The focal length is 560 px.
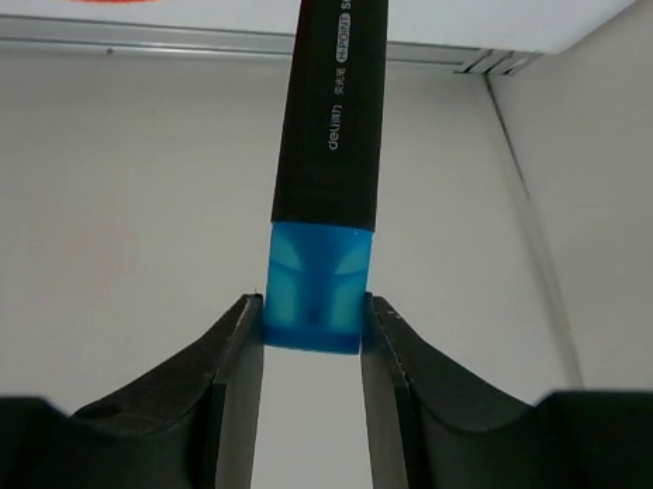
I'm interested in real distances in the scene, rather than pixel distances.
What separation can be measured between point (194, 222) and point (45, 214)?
129 millimetres

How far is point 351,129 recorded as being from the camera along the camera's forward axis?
0.136 metres

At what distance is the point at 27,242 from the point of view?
1.510 ft

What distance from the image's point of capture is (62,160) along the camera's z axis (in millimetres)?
486

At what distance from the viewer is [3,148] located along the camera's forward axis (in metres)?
0.469

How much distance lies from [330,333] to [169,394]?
2.24 inches

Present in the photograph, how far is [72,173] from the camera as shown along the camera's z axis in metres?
0.487

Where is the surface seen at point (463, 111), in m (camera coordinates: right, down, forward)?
(0.170, -0.165, 0.685)

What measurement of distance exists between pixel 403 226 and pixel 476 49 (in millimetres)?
205

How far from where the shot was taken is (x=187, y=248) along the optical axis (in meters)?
0.513

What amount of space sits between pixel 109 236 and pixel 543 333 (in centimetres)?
48.5

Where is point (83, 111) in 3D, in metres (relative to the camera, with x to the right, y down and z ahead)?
(-0.226, -0.124, 0.502)

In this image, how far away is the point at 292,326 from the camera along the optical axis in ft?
0.420

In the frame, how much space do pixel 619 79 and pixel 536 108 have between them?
107 millimetres

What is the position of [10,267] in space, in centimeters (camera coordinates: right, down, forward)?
(-26.2, 1.9, 45.1)

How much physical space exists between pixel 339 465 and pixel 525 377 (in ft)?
0.784

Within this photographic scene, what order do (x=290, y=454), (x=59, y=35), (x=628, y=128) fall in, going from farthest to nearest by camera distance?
(x=628, y=128) → (x=290, y=454) → (x=59, y=35)

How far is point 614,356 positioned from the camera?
59.1 cm

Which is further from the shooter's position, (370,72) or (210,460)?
(370,72)

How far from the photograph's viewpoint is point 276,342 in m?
0.129

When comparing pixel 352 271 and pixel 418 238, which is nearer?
pixel 352 271

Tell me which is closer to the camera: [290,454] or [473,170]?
[290,454]

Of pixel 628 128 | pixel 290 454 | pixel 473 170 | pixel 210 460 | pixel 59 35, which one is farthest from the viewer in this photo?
pixel 473 170
